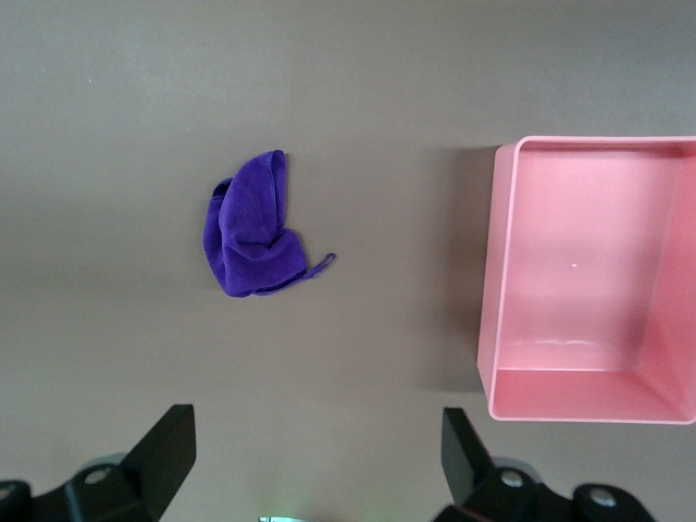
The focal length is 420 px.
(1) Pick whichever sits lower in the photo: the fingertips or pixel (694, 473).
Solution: pixel (694, 473)
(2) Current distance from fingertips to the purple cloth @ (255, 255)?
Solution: 33.9 cm
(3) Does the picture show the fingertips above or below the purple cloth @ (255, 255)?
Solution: below
